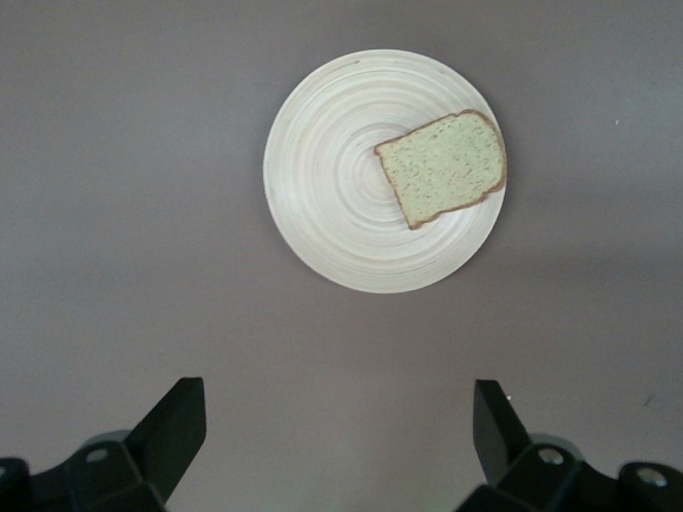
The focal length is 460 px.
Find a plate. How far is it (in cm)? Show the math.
Position in the image: (332, 198)
Opposite edges: (369, 50), (395, 292)
Span in the image = √((395 - 369)² + (292 - 50)²) = 243 px
Real span ≈ 30.3 cm
Depth = focal length × real span / span in the image = 460 × 30.3 / 243 = 57.4 cm
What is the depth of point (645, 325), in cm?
60.4
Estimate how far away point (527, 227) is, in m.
0.602
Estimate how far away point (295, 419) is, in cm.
68.5
